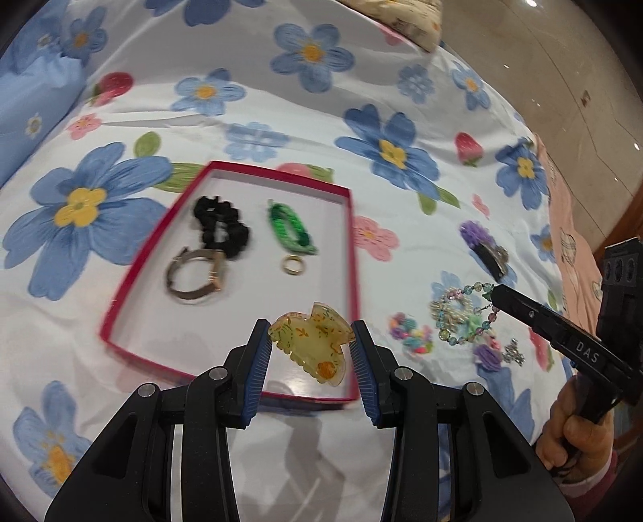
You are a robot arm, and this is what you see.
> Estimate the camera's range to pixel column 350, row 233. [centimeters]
29.5
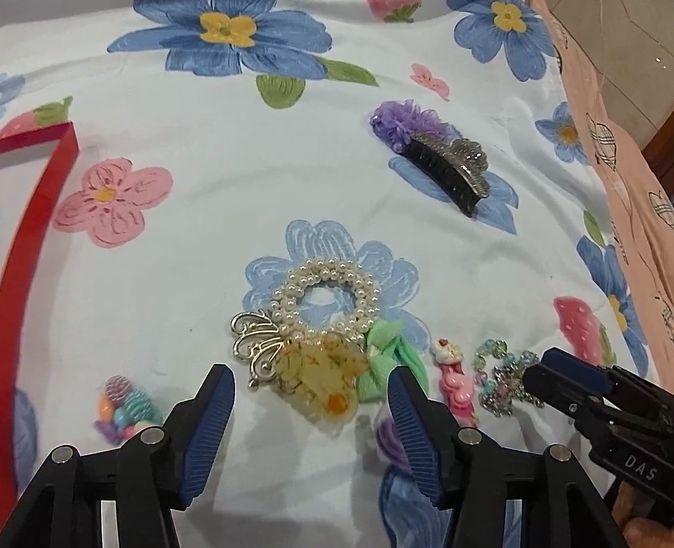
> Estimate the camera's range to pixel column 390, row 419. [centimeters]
13.8
